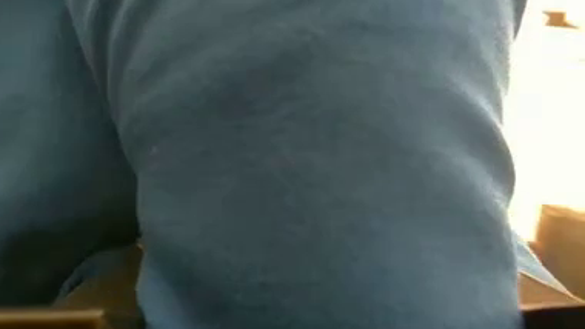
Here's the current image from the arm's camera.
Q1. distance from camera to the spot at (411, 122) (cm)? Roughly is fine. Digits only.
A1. 7

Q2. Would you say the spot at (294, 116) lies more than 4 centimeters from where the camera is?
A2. Yes.

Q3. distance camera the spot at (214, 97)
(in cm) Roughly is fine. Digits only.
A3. 7

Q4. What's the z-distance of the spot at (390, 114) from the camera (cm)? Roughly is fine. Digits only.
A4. 7

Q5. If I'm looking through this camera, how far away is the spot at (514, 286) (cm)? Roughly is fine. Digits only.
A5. 6

